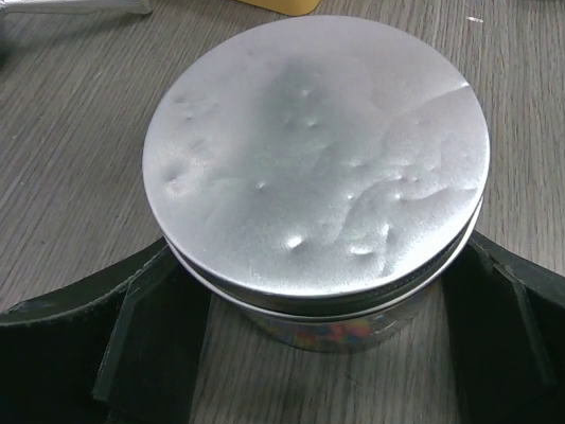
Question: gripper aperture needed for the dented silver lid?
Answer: 7.8 cm.

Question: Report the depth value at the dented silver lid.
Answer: 9.4 cm.

